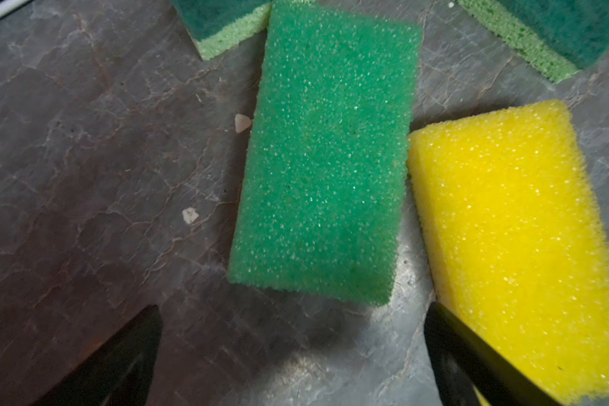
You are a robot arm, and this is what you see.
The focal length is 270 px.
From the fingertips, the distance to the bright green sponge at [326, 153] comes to 2.4 inches.
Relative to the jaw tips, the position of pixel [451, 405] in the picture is lower.
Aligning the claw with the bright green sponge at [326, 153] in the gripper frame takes 0.6 inches to the right and 1.6 inches up.
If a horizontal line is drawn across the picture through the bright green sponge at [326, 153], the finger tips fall below it.
